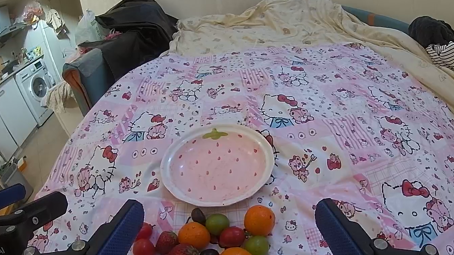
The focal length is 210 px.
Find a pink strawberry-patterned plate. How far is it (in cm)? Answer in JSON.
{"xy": [218, 164], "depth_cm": 38.4}
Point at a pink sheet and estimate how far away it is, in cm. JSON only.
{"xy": [355, 132], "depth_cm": 36.2}
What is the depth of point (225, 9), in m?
1.40
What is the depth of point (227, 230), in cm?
25.6
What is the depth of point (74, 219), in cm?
26.1
